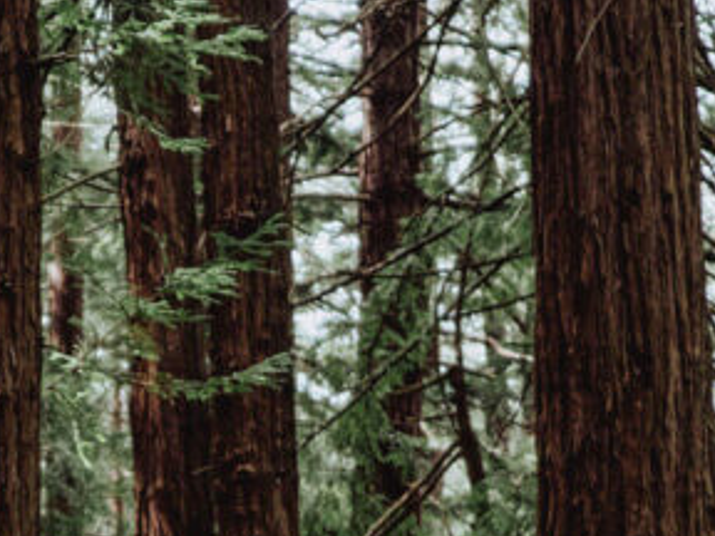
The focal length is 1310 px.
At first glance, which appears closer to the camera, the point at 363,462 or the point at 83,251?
the point at 363,462

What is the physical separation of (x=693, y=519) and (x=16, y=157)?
8.34 ft

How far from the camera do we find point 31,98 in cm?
465

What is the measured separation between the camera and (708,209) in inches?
440

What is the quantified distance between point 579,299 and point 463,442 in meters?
2.08

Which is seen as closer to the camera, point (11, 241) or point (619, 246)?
point (619, 246)

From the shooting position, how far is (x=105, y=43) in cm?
475

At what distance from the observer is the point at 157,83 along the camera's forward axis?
5.82 m

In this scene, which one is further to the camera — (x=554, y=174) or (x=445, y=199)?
(x=445, y=199)

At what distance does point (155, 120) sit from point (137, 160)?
97cm

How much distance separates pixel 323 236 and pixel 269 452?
7.77 meters

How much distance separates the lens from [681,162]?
12.4 ft

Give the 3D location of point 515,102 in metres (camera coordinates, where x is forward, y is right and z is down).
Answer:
(4.43, 0.51, -0.54)

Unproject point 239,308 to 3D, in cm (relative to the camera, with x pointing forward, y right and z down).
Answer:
(611, -55, 19)

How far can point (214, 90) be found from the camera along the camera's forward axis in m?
6.26

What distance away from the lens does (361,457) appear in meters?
7.12

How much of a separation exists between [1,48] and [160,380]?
1.58 metres

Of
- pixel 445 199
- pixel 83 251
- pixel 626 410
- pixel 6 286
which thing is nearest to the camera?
pixel 626 410

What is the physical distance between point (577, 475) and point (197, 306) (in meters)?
3.08

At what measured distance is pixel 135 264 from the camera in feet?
20.1

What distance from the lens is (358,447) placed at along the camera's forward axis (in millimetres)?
7088

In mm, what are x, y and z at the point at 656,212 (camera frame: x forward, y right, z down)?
(3693, 806, -147)

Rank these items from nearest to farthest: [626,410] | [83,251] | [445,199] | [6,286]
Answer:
[626,410], [6,286], [445,199], [83,251]
